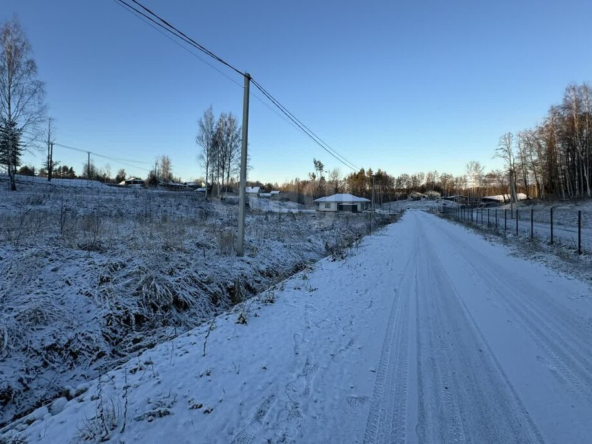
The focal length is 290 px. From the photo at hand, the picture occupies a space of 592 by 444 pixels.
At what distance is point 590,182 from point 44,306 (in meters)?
64.6

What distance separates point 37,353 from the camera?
4.14 metres

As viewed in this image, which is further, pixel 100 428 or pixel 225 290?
pixel 225 290

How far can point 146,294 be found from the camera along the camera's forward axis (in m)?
5.86

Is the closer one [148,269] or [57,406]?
[57,406]

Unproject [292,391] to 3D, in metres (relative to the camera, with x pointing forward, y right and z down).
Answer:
(3.17, -0.04, 1.83)

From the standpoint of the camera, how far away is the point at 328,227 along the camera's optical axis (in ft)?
73.8

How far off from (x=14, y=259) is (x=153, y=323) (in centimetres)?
329

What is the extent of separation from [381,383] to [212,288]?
493 centimetres

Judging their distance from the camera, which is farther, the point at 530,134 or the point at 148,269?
the point at 530,134

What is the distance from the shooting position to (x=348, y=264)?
1049 centimetres

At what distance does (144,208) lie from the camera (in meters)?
22.1

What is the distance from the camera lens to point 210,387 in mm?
3242

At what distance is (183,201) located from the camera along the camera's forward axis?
30.5 m

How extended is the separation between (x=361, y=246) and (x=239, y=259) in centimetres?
742

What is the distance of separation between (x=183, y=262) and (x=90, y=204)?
18470mm

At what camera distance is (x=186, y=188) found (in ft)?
224

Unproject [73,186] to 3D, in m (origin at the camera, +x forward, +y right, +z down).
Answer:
(33.45, -26.27, -4.20)

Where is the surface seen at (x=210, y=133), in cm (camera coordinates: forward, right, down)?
(4159, -1238, -1268)

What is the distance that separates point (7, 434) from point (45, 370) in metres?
1.59

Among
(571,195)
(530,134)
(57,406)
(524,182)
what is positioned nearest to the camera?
(57,406)

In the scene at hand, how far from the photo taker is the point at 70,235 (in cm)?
830

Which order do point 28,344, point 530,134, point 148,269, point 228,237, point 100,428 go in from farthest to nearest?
point 530,134 > point 228,237 > point 148,269 > point 28,344 > point 100,428
